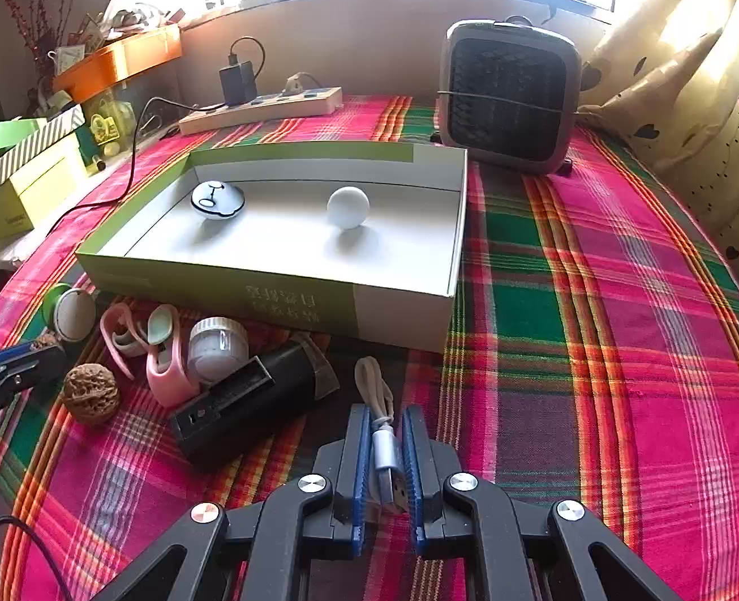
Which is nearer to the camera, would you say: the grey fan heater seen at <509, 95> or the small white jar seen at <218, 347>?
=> small white jar
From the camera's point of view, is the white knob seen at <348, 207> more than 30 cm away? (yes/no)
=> no
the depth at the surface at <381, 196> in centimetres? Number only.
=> 23.9
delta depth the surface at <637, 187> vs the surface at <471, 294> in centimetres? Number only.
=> 10.5
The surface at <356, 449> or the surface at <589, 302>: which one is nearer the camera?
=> surface at <356, 449>
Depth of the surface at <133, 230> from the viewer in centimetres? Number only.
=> 22.3
